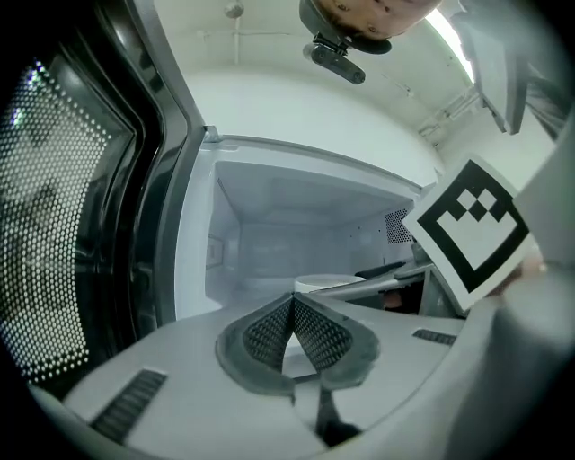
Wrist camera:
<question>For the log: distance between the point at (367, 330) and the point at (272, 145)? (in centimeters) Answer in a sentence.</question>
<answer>The point at (272, 145) lies at a distance from the point at (367, 330) of about 16.3 centimeters.</answer>
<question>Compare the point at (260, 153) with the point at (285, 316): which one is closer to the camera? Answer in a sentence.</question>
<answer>The point at (260, 153) and the point at (285, 316) differ in depth, and the closer of them is the point at (285, 316).</answer>
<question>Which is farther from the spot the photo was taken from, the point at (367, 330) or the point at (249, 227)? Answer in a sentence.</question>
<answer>In terms of distance to the camera, between the point at (367, 330) and the point at (249, 227) the larger belongs to the point at (249, 227).</answer>
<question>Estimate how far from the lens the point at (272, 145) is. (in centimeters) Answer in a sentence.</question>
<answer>Along the camera's viewing axis, the point at (272, 145) is 12.6 centimeters out.</answer>
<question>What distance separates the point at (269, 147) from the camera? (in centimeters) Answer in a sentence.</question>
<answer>The point at (269, 147) lies at roughly 12.5 centimeters from the camera.</answer>
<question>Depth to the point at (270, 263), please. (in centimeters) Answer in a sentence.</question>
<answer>The camera depth at the point at (270, 263) is 36.1 centimeters.</answer>
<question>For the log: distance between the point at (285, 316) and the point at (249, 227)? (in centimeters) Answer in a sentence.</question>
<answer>The direct distance between the point at (285, 316) and the point at (249, 227) works out to 29.1 centimeters.</answer>
